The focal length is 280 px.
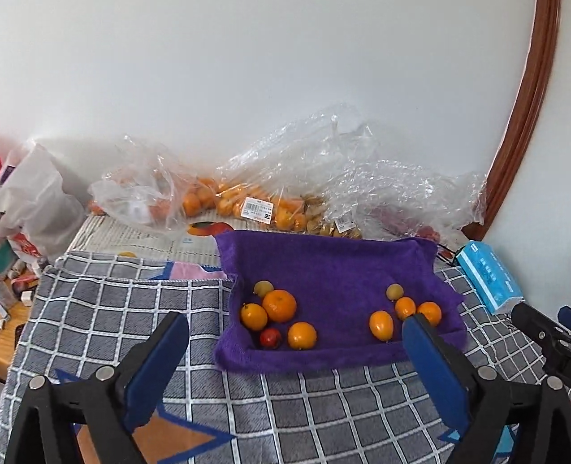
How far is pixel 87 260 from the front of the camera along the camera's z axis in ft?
1.069

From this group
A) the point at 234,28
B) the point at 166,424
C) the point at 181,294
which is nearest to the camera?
the point at 166,424

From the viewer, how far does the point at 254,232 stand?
0.411 m

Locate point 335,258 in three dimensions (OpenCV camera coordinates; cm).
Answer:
(8.1, 4.4, 44.6)

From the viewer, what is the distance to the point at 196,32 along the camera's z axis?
0.374 metres

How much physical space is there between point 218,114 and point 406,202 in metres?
0.381

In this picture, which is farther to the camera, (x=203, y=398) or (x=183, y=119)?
(x=183, y=119)

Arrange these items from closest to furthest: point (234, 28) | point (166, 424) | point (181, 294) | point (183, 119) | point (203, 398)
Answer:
point (166, 424)
point (203, 398)
point (181, 294)
point (234, 28)
point (183, 119)

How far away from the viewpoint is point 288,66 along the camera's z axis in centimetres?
43.7

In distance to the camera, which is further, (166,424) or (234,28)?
(234,28)

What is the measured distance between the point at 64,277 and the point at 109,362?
153 mm

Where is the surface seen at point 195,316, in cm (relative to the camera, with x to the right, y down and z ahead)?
(-10.9, 10.0, 30.9)

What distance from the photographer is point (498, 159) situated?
581mm

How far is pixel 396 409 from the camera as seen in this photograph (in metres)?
0.252

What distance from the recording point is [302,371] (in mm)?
277

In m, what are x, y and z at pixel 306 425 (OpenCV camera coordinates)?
(0.019, 0.195, 0.229)

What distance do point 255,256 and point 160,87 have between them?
359 millimetres

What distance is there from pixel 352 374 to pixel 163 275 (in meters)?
0.276

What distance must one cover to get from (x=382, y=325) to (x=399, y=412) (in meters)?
0.115

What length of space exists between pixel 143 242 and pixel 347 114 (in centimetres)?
43.7

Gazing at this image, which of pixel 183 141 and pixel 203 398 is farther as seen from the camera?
pixel 183 141

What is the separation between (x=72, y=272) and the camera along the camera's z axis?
30.0 centimetres

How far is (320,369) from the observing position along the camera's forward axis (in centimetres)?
28.2
